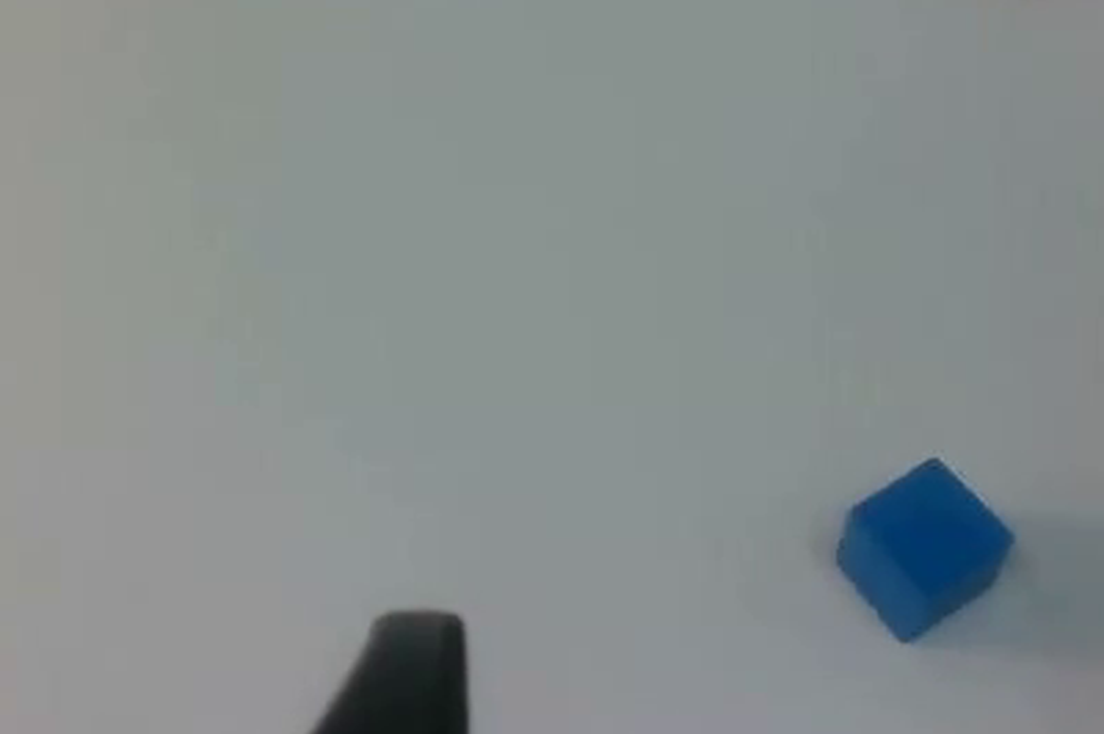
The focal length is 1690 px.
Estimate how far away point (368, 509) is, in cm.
45.2
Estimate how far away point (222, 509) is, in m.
0.453
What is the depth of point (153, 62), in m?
0.562
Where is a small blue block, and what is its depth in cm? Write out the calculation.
Pixel: (923, 544)
Edges: (862, 594), (981, 499)
Apparent size = sqrt((981 - 862)**2 + (594 - 499)**2) = 152 px
Actual size ~ 3.8 cm
Depth = focal length * actual size / apparent size = 1690 * 3.8 / 152 = 42.2 cm
